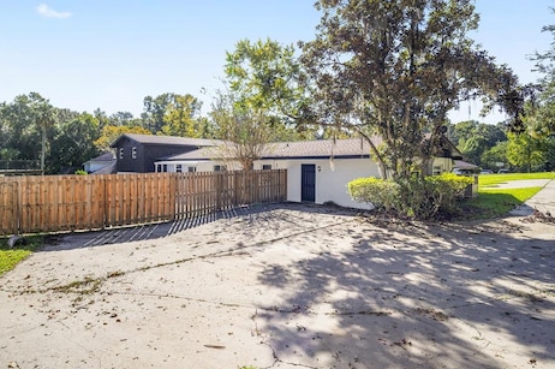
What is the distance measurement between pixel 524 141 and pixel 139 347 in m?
52.1

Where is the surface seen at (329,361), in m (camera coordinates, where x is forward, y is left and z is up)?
(3.42, -0.47, -1.63)

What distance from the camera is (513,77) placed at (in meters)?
11.0

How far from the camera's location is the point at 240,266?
6657 mm

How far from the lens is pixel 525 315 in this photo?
15.4ft

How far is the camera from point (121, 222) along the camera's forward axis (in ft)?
34.1

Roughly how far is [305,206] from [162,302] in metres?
11.5

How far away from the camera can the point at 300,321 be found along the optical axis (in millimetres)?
4301

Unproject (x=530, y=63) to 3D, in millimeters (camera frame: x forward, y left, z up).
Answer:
(27460, -18531, 9008)

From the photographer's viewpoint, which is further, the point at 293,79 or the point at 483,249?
the point at 293,79

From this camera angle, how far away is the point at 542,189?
2004cm

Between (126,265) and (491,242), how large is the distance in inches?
323

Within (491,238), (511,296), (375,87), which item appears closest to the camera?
(511,296)

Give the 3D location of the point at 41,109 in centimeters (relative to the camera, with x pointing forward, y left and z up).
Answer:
(3229, 2258, 712)

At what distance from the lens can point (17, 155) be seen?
31.6 meters

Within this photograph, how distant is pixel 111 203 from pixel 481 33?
12.6 metres

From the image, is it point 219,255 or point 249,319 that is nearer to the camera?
point 249,319

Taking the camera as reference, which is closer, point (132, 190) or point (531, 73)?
point (132, 190)

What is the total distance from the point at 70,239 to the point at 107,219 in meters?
1.43

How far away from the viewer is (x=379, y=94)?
11.6m

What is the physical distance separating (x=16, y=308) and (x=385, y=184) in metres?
10.8

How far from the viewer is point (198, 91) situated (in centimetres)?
1842

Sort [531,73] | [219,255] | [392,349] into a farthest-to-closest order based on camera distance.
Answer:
[531,73] → [219,255] → [392,349]
